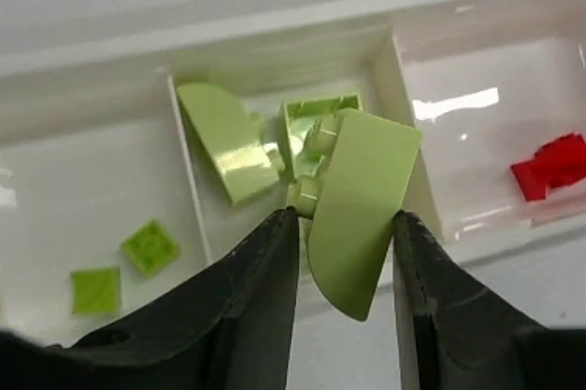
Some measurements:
With the photo rotated by one half turn, is the small green brick at (151, 250) to the left or right of the curved lime-green lego at (360, 187)? Answer in JSON.
Answer:
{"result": "right"}
With a gradient filter shading the upper part of the frame, which of the curved lime-green lego at (360, 187) or the small green brick at (151, 250) receives heavier shading? Answer in JSON.
Answer:
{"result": "the curved lime-green lego"}
If the arm picks up the small green brick at (151, 250) and sets it down on the curved lime-green lego at (360, 187), is its sideways motion in the image rightward? Answer in JSON.
Answer:
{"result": "yes"}
